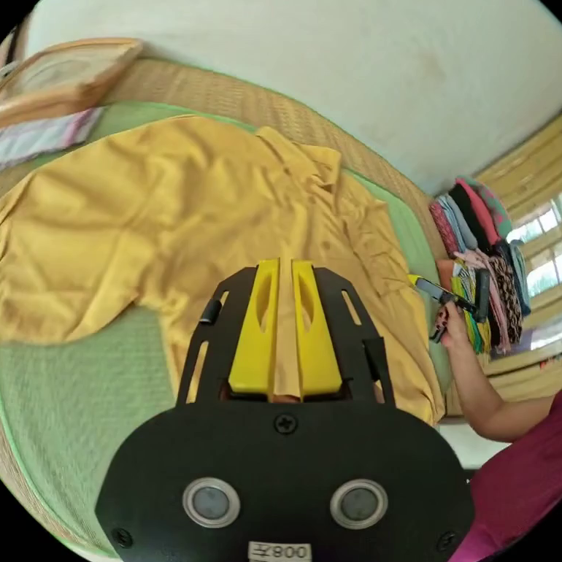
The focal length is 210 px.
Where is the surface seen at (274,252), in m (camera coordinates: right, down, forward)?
(-0.010, -0.041, 0.288)

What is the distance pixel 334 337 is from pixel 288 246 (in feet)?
0.78

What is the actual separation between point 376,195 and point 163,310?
63.4cm

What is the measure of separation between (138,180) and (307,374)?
0.969ft

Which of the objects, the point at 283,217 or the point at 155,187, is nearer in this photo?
the point at 155,187

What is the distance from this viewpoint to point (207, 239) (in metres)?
0.24

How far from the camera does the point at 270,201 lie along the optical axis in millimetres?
314

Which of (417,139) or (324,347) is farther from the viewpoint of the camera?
(417,139)

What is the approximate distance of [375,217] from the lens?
1.606 ft

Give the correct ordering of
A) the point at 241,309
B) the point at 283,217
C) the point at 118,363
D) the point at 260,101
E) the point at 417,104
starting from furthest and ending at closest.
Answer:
the point at 417,104, the point at 260,101, the point at 283,217, the point at 118,363, the point at 241,309

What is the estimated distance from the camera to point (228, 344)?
76 mm

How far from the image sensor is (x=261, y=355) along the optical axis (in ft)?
0.24

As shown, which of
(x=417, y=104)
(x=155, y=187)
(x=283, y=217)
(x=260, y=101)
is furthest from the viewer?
(x=417, y=104)

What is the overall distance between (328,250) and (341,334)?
0.28 m

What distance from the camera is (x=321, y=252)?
0.33m

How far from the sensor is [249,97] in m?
0.42

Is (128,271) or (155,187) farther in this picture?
(155,187)

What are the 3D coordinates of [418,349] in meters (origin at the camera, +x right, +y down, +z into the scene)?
(0.307, 0.158, 0.388)

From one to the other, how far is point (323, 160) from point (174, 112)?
13.84 inches

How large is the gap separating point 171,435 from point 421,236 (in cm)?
88.0

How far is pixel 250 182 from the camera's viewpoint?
30.5 centimetres

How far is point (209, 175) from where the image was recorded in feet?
0.89

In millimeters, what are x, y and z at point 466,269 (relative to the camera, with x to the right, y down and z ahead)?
(699, -31, 582)
